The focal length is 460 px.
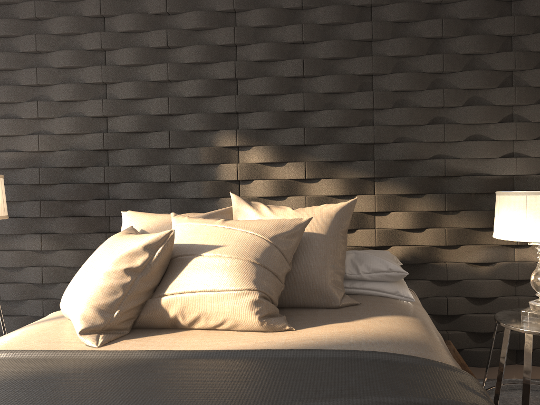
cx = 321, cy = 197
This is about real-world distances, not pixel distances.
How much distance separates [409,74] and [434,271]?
114 cm

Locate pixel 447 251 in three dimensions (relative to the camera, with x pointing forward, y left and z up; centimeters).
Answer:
(269, -73, -31)

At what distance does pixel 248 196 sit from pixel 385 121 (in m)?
0.92

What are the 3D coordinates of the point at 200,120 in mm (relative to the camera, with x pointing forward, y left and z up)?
(2717, 708, 453)

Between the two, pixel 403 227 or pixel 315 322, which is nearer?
pixel 315 322

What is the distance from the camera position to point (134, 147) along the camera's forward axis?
2.78 metres

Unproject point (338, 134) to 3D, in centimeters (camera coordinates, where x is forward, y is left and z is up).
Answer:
(271, -10, 37)

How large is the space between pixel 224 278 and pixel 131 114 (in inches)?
61.8

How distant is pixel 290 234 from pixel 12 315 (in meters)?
2.08

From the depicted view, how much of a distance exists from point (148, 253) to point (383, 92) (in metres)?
1.61

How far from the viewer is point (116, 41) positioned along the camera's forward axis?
9.05 feet

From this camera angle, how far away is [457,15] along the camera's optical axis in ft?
8.70

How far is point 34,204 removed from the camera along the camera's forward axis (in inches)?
110

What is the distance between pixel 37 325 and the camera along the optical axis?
74.3 inches

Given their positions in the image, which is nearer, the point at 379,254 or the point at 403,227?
the point at 379,254

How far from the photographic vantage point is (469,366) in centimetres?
266

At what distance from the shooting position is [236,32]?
106 inches

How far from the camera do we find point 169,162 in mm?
2777

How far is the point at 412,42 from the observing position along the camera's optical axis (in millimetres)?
2645

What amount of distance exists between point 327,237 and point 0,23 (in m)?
2.40

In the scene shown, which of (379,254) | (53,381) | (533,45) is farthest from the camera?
(533,45)

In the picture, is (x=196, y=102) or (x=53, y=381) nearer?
(x=53, y=381)

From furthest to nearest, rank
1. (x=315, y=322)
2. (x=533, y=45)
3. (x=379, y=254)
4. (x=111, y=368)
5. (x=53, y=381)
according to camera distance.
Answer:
1. (x=533, y=45)
2. (x=379, y=254)
3. (x=315, y=322)
4. (x=111, y=368)
5. (x=53, y=381)
